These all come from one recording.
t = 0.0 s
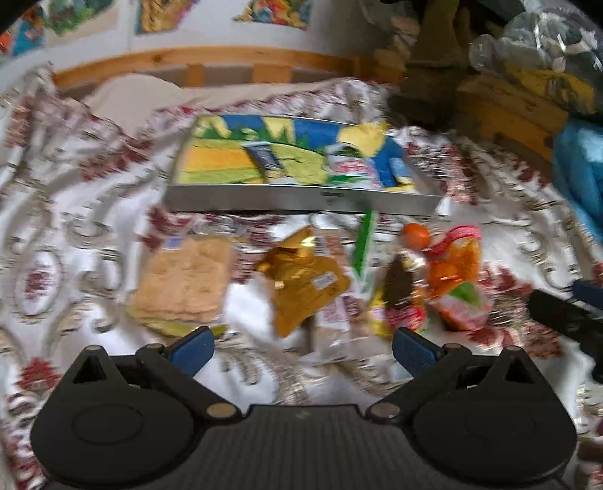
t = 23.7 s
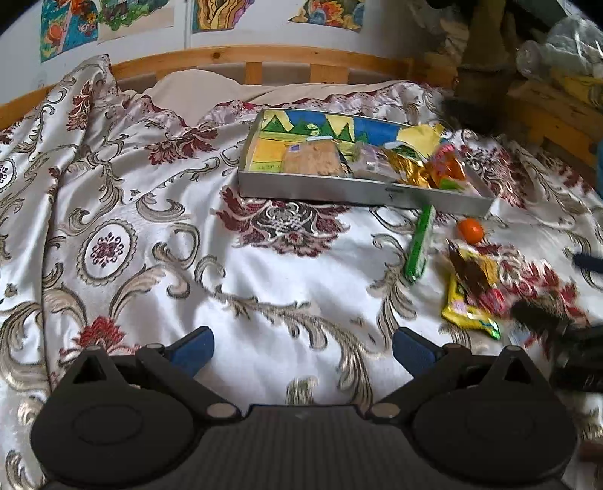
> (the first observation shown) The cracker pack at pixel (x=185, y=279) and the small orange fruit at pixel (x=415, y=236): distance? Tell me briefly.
Straight line: 23.2 cm.
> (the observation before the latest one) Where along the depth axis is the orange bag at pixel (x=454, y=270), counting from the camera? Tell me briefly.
Somewhere near 22.6 cm.
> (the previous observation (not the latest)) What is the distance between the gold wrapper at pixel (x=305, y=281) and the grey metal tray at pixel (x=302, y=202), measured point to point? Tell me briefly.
My estimate is 13.8 cm.
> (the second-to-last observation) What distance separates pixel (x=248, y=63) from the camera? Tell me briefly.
Maybe 63.3 cm.
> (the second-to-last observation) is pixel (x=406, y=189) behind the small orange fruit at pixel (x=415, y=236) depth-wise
Yes
